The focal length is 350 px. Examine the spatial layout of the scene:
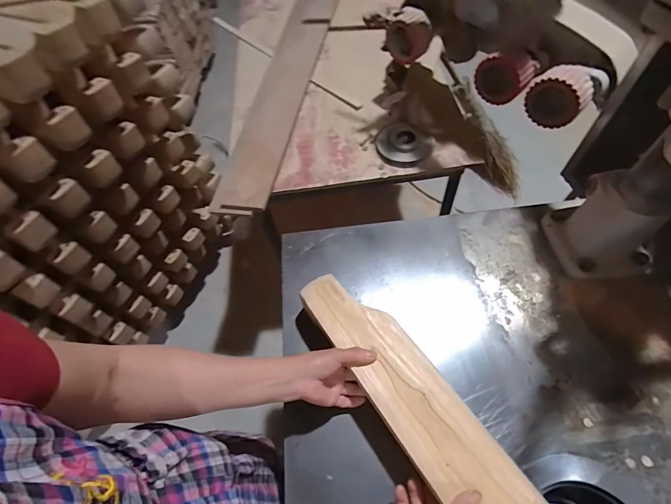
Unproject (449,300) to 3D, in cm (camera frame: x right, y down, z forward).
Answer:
(19.7, 8.3, 59.8)

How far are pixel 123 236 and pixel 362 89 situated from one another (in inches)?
35.18

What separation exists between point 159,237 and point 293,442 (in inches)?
34.38

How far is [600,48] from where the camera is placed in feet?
2.403

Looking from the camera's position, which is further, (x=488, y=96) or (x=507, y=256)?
(x=488, y=96)

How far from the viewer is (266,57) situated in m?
1.387

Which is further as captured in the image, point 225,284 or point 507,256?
point 225,284

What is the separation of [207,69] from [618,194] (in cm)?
232.4

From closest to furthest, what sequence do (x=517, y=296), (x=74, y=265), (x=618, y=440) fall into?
1. (x=618, y=440)
2. (x=517, y=296)
3. (x=74, y=265)

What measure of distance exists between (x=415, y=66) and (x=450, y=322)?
86.6cm

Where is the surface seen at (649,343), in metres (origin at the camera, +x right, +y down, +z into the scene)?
(0.489, 0.142, 0.540)

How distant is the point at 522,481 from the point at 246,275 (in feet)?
4.327

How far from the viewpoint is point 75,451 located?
242 millimetres

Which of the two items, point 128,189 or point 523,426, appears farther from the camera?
point 128,189

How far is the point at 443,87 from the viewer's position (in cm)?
116.1

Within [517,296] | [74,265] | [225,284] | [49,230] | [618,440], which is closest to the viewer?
[618,440]

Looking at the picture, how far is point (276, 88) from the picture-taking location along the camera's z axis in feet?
3.286

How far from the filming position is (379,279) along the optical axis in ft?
2.056

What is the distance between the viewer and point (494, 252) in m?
0.645

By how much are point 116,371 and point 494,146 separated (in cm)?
166.2

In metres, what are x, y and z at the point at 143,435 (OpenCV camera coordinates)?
(-0.215, 0.205, 0.391)

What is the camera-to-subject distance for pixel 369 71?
120.9 cm

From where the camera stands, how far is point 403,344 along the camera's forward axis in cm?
48.8
